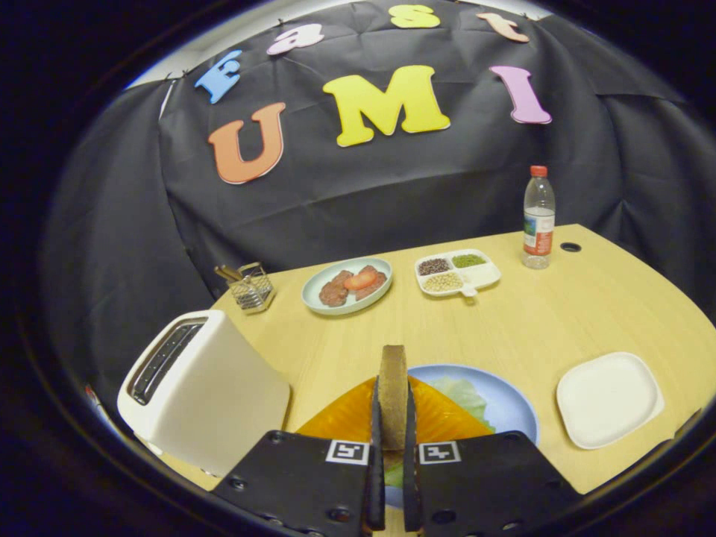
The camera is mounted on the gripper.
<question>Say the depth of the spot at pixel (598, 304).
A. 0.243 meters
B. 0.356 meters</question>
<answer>A.</answer>
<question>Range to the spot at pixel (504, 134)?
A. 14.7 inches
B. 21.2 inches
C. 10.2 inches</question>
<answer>B.</answer>
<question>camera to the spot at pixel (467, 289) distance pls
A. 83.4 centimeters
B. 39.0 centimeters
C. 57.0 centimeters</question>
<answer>B.</answer>
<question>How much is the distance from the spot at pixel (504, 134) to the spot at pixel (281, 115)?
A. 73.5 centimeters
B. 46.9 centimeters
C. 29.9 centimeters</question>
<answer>A.</answer>
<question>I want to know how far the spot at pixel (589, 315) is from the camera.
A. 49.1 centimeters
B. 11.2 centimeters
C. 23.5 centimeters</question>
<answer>C.</answer>
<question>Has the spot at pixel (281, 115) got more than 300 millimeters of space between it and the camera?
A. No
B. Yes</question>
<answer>B.</answer>
